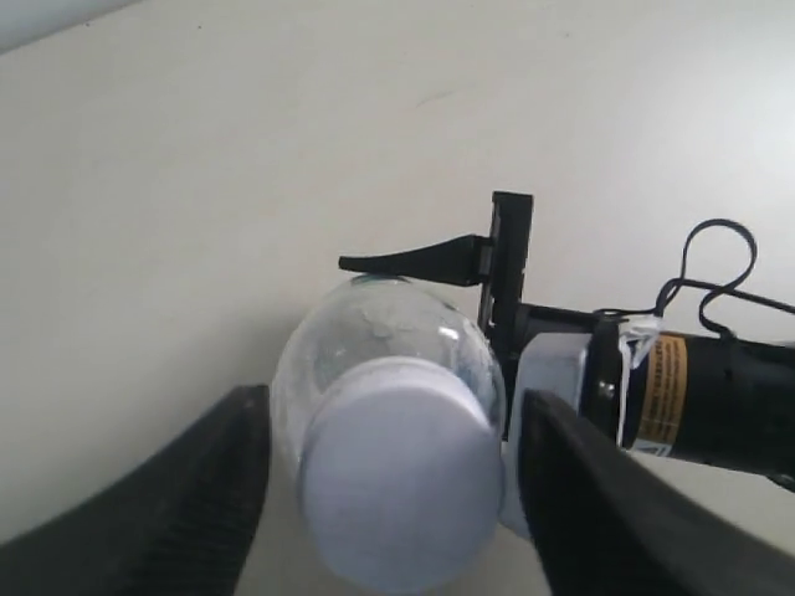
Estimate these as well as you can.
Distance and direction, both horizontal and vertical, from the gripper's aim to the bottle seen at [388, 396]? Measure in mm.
left 3, then up 15

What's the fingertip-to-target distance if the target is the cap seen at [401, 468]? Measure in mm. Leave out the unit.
17

